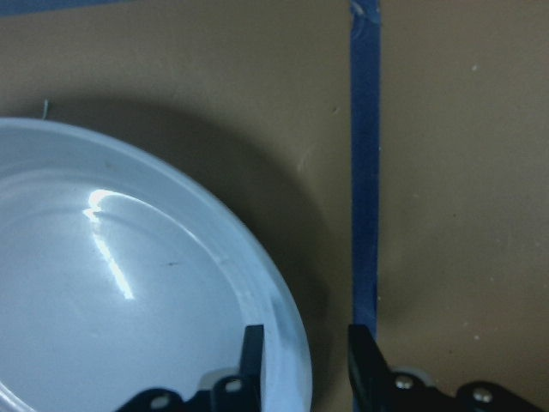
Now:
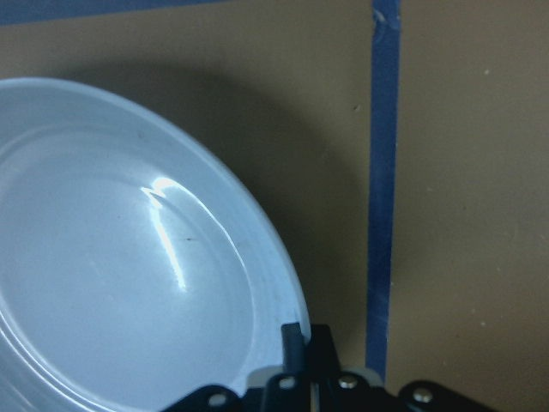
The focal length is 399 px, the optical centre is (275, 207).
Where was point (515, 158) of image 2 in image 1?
[507, 160]
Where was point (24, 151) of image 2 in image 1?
out of view
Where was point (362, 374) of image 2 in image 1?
on the gripper
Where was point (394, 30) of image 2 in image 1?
[373, 24]
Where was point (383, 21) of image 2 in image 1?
[362, 13]
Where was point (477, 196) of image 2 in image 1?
[467, 203]
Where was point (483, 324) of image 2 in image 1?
[476, 337]
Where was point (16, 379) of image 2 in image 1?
out of view
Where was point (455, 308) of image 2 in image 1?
[446, 322]
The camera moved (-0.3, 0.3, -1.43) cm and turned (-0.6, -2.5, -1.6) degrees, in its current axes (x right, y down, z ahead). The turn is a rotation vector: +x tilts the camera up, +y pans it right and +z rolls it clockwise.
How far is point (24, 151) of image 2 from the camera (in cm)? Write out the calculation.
Match in image 1: out of view, so can't triangulate
Estimated depth ≈ 17.5 cm
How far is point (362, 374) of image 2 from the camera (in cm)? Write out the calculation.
Match in image 1: it moves with the camera, so can't triangulate
Estimated depth ≈ 11.9 cm
